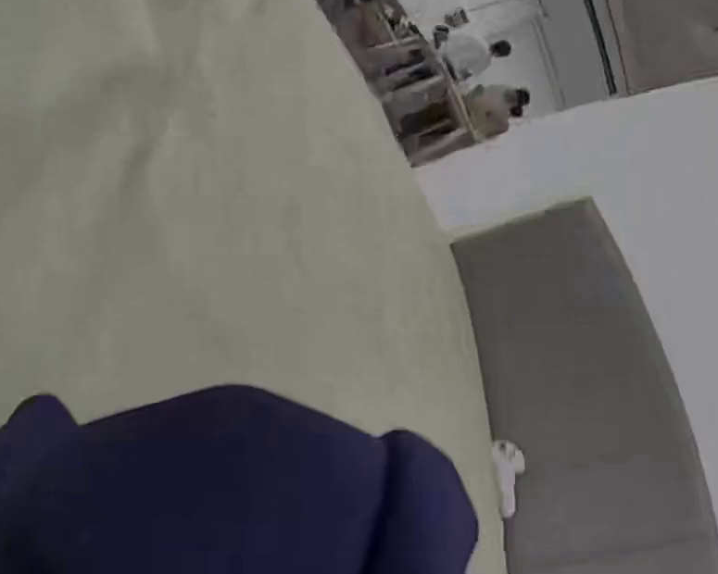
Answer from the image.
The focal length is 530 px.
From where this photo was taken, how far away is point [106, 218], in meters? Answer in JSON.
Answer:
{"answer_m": 0.164}
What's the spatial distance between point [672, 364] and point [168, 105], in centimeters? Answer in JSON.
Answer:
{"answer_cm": 104.9}
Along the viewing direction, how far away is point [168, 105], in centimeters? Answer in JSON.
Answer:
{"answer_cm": 23.5}
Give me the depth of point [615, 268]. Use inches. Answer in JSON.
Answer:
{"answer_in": 43.8}
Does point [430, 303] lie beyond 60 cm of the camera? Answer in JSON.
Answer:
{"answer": true}
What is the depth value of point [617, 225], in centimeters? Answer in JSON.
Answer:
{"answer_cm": 127.9}
